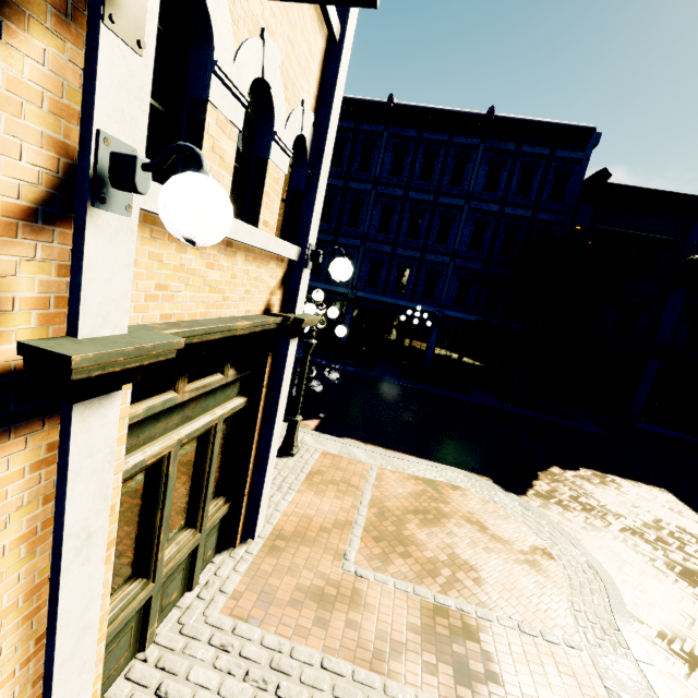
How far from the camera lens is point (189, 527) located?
3.96m

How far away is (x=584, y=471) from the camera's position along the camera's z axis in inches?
425

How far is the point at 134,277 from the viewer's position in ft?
6.84

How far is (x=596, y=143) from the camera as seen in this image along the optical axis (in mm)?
17172

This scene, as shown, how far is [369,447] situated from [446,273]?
42.2 ft

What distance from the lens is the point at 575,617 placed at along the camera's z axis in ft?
16.3

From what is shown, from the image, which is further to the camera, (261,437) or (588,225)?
(588,225)

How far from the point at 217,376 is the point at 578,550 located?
749 centimetres

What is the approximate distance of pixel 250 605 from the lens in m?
4.17

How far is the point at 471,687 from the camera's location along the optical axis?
379 cm

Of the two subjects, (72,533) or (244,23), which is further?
(244,23)

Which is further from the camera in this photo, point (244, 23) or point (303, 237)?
point (303, 237)

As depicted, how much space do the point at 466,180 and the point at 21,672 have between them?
69.1 feet

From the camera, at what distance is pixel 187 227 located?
1.46 m

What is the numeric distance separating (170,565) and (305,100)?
5.08m

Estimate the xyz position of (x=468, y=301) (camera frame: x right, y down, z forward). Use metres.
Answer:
(6.52, -2.59, 19.05)

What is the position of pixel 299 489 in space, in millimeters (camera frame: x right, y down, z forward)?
(-948, 2678, 6668)

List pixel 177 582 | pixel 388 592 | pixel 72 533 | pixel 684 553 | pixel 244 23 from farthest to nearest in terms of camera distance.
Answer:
pixel 684 553, pixel 388 592, pixel 177 582, pixel 244 23, pixel 72 533

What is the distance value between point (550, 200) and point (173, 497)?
812 inches

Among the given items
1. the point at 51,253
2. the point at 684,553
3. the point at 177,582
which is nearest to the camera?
the point at 51,253

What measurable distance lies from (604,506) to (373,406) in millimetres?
7086

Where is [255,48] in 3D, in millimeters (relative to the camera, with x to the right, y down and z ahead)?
(-715, -2304, 2676)

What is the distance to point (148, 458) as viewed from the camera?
281 centimetres
